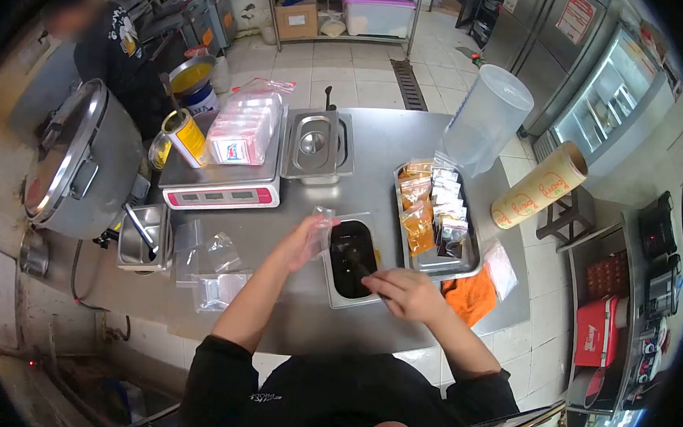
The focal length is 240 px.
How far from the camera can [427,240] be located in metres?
0.553

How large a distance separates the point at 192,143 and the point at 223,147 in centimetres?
7.4

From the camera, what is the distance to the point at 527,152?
72.45 inches

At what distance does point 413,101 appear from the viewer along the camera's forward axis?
1871 millimetres

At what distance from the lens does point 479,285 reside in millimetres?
513

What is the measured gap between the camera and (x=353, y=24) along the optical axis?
191.1 centimetres

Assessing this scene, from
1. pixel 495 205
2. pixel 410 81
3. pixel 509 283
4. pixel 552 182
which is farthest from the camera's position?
pixel 410 81

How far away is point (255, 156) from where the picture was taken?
0.481 m

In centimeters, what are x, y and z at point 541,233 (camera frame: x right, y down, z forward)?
(162.2, 17.8, 146.9)

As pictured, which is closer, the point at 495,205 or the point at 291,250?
the point at 291,250

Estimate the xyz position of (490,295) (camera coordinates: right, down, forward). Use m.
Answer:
(0.372, 0.206, 0.498)

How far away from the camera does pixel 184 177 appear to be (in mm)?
519

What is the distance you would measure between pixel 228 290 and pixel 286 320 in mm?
174

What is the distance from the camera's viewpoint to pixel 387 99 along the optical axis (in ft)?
6.036

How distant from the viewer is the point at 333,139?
52.7 centimetres

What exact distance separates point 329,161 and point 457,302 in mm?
443

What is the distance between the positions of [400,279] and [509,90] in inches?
20.68

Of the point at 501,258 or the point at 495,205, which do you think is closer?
the point at 501,258

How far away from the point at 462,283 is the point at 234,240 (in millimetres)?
560

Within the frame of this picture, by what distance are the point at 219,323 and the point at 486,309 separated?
59.0cm

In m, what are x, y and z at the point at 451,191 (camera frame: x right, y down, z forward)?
(0.284, -0.054, 0.581)

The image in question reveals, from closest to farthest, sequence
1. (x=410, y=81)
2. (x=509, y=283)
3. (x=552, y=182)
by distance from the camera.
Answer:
1. (x=552, y=182)
2. (x=509, y=283)
3. (x=410, y=81)

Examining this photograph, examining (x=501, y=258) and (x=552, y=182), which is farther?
(x=501, y=258)
